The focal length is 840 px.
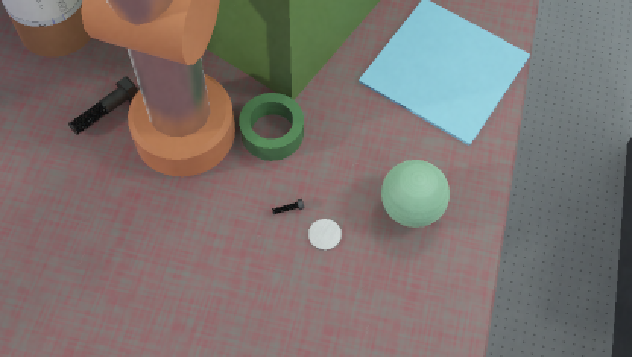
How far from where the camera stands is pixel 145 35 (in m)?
0.475

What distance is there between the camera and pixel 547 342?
53.92 inches

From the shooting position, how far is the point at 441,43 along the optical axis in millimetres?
671

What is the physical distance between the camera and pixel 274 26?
1.883 ft

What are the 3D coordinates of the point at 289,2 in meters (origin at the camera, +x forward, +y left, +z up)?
(0.537, 0.017, 0.114)

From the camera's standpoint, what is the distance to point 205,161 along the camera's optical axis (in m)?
0.605

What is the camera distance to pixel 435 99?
64.7cm

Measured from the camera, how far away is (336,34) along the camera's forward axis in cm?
64.8

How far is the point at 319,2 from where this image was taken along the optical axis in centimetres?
58.2

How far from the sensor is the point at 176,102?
554 millimetres

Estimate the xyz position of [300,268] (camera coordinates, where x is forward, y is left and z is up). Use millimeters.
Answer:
(589, 11, -62)
